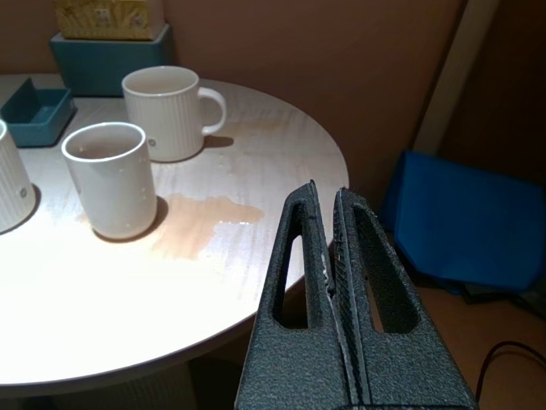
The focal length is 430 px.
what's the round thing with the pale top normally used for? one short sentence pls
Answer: It's a table, used for setting things like drinks and small items on.
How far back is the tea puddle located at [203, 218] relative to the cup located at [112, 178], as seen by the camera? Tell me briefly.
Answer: Something like 85 mm.
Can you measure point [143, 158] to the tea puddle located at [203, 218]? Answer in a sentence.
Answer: My estimate is 99 mm.
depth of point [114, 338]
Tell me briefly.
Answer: Roughly 353 mm.
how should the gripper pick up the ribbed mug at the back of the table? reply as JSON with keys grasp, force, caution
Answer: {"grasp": "close the jaws on the handle or pinch the rim wall from above", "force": "firm enough to stop slipping, no harder", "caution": "keep it upright in case there is liquid inside, and don't knock the cup in front"}
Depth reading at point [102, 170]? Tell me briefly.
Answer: 389 mm, roughly.
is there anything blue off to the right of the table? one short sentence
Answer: Yes, there's a bright blue object to the right of the table.
